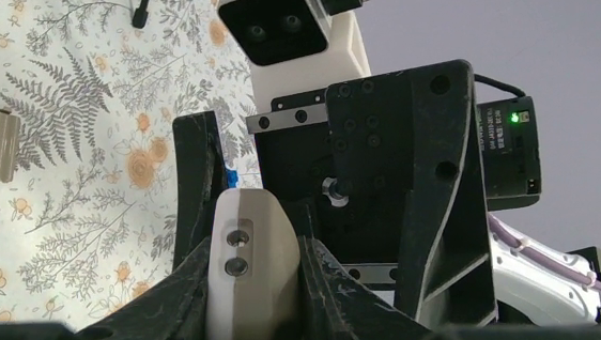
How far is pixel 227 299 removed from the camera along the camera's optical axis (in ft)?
0.31

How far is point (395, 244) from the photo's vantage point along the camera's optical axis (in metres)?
0.22

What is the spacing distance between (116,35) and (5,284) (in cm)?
28.9

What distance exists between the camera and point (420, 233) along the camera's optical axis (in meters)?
0.16

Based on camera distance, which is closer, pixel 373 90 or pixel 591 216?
pixel 373 90

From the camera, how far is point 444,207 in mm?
160

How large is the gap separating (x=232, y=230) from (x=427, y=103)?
101 millimetres

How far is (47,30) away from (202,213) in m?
0.33

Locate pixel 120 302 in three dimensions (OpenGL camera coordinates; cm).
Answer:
(-18.9, -13.8, -46.3)

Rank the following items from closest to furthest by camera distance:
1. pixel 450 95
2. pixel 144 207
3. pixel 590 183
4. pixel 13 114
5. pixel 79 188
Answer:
1. pixel 450 95
2. pixel 13 114
3. pixel 79 188
4. pixel 144 207
5. pixel 590 183

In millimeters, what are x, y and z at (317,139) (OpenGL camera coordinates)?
(8, 15, -227)

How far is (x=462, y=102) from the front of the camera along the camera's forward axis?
0.562ft

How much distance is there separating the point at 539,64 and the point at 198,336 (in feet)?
2.47

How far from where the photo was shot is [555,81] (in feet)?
2.33

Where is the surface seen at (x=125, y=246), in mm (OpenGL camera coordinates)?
(-189, -82, -481)

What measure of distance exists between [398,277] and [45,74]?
39.8cm

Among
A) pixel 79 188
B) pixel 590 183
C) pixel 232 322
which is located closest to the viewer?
pixel 232 322

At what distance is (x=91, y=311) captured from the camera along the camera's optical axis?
1.411ft

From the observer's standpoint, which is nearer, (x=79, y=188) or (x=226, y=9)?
(x=226, y=9)

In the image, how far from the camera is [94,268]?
44.0cm

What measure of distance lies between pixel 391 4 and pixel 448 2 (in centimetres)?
8.4

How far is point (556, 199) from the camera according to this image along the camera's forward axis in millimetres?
781

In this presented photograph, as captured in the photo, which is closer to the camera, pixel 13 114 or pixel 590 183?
pixel 13 114
